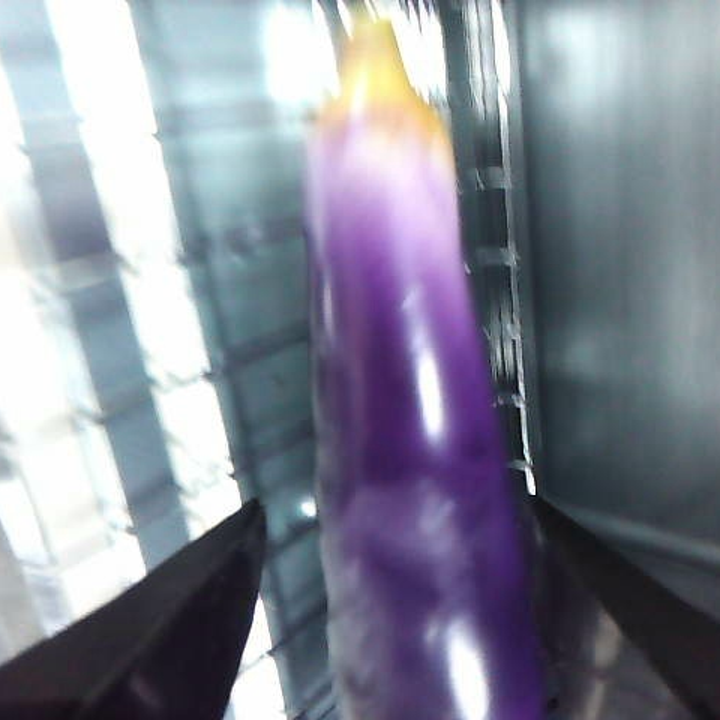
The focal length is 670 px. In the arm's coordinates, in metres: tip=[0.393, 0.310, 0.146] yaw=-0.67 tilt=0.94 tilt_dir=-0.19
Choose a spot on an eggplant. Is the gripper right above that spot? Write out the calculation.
Eggplant: pixel (434, 641)
Spot straight below the gripper: (396, 520)
Offset right in the image ≈ -0.002 m
Offset up in the image ≈ -0.018 m
Image right, in the arm's axes = (cos(yaw), sin(yaw)) = (cos(-0.67), sin(-0.67)) = (0.784, -0.621)
Image up, in the arm's axes = (-sin(yaw), cos(yaw)) = (0.621, 0.784)
Move = offset right × image right + offset up × image up = -0.002 × (0.784, -0.621) + (-0.018) × (0.621, 0.784) = (-0.013, -0.013) m
New position = tip + move = (0.393, 0.310) + (-0.013, -0.013) = (0.380, 0.297) m
Length of the move = √((-0.013)² + (-0.013)²) = 0.018 m
Lined up (within 0.02 m)? 0.018 < 0.02, so yes
